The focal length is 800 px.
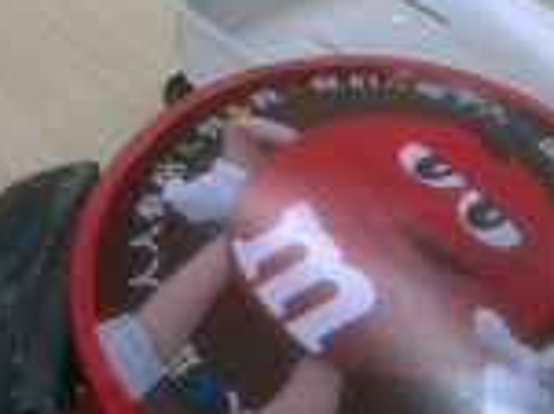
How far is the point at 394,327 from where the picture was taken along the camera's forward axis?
0.08m

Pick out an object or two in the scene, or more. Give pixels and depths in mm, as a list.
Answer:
- red-lidded jar (387, 305): 80 mm

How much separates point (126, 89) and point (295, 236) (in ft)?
1.04

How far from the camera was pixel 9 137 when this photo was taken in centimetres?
35.5

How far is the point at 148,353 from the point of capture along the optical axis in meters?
0.08

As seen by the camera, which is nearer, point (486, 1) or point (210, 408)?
point (210, 408)

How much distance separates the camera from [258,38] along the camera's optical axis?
36.2 centimetres

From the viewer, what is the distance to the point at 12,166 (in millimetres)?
342

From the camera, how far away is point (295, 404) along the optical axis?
0.07 m

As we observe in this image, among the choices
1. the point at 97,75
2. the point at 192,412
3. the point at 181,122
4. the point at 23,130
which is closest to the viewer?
the point at 192,412

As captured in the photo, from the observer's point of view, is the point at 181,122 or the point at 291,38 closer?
the point at 181,122

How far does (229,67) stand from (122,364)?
0.772 feet

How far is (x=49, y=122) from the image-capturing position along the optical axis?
36.4cm

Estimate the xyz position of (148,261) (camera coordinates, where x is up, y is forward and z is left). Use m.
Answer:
(-0.006, 0.083, 0.013)

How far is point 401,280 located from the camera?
0.08 m

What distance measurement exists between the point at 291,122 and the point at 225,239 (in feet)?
0.06

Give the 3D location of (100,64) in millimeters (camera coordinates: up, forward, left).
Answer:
(72, 399, 89)

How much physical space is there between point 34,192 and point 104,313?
0.02 m
